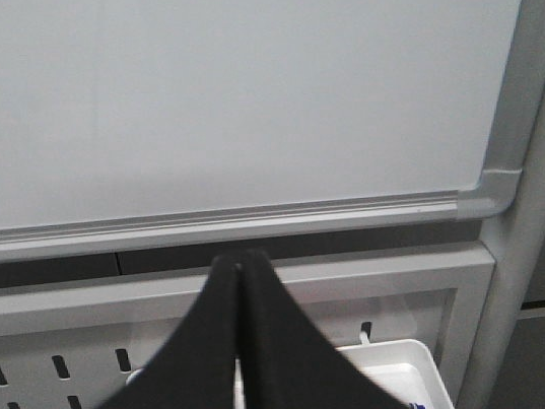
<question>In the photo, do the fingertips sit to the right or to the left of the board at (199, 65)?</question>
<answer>Right.</answer>
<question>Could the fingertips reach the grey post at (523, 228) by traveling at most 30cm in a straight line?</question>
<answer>Yes.</answer>
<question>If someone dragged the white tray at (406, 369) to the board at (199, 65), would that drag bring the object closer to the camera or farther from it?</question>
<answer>Closer.</answer>
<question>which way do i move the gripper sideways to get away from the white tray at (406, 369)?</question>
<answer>Left.</answer>
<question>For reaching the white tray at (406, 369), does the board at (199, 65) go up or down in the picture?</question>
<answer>Down.</answer>
